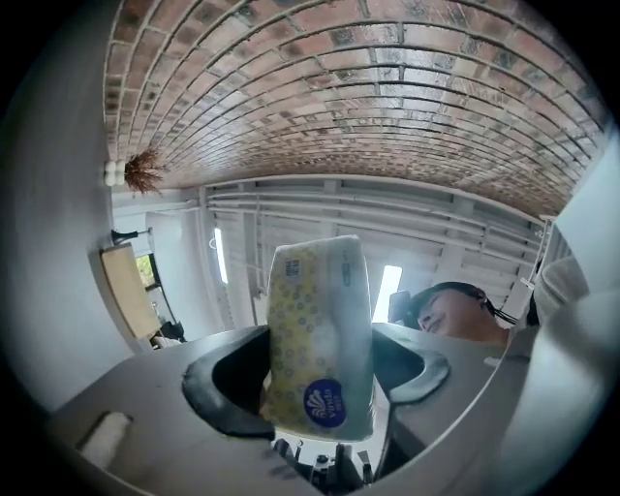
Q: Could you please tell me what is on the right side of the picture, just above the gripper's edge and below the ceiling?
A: A person's head
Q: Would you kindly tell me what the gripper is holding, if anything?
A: A yellow and white tissue pack
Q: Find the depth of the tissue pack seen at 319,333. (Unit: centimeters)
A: ~9 cm
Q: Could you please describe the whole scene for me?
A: A gripper with dark-edged jaws holds a yellow and white Vinda tissue pack in an indoor room, seen through a fisheye lens. A brick wall curves across the top, with a white ceiling, pipes and bright lights behind the pack. A person's head is visible on the right, and a reddish-brown plant-like decoration is on the left.
